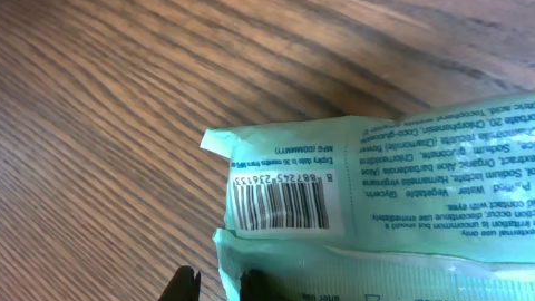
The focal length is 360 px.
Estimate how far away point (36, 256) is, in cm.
14.8
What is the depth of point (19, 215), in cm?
15.2
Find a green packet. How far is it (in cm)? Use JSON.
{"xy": [458, 182], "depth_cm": 7.7}
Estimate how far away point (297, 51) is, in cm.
10.5
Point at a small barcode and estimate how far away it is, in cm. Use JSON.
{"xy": [274, 205], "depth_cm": 9.2}
